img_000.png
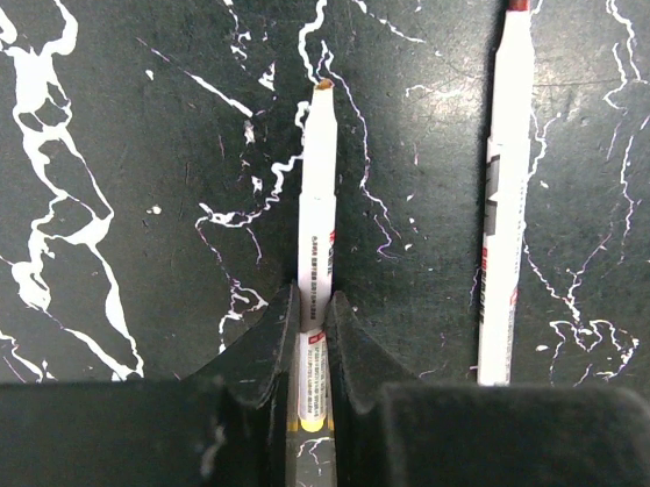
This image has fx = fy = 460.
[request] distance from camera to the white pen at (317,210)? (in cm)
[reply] 12.4
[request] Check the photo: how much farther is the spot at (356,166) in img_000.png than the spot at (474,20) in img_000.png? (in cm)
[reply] 2.1
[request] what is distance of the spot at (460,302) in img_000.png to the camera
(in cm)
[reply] 14.9
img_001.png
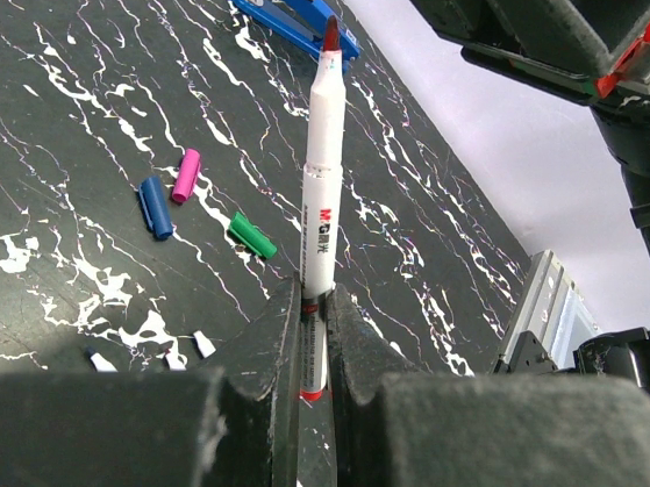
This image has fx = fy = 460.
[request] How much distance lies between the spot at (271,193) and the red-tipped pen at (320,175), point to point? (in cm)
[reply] 27.6
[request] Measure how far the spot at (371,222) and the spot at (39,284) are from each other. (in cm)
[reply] 29.2
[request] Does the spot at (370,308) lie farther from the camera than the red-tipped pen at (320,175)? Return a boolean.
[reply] true
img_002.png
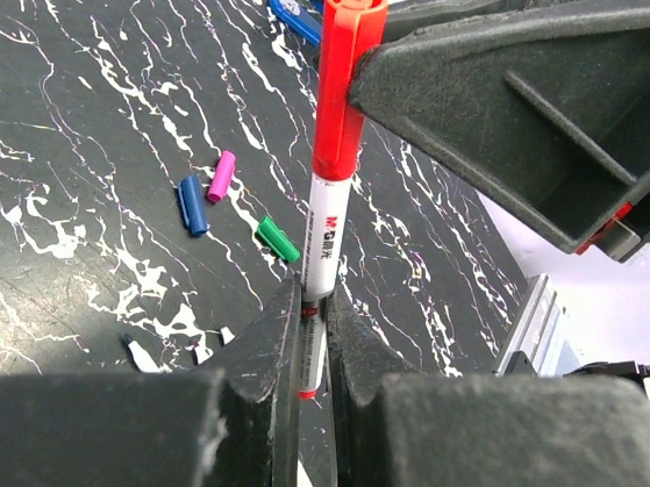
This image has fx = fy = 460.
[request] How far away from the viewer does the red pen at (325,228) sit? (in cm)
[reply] 12.1
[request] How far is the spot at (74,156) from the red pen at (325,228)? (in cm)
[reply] 22.5
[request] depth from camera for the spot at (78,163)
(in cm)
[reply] 27.8
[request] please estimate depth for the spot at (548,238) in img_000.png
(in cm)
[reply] 13.5
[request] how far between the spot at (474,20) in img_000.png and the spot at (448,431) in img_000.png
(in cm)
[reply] 9.9
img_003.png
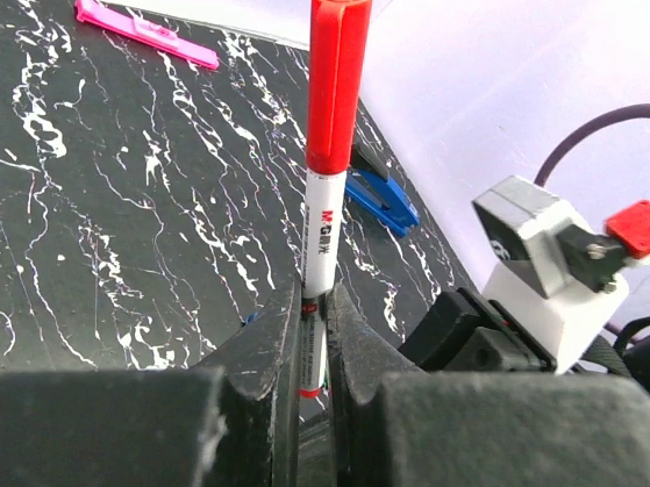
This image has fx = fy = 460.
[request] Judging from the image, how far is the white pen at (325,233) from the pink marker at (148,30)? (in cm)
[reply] 46.8
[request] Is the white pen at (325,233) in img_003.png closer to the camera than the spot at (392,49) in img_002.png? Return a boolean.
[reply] false
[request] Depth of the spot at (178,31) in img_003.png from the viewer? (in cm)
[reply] 54.0
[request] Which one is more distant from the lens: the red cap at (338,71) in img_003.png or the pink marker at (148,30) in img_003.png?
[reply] pink marker
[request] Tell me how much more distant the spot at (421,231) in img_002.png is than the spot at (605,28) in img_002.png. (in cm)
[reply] 42.5
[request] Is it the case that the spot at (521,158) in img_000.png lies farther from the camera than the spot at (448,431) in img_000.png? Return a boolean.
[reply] true
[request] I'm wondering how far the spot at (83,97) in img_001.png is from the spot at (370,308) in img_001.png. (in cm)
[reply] 27.5
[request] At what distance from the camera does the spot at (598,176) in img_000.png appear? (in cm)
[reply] 12.3
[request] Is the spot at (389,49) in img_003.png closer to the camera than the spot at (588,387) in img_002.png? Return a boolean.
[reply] false
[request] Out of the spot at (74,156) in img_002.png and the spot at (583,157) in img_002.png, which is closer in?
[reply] spot at (583,157) in img_002.png
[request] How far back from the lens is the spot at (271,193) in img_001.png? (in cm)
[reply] 38.4
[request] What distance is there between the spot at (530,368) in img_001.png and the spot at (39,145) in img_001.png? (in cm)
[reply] 51.8
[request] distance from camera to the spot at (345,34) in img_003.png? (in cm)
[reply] 8.8
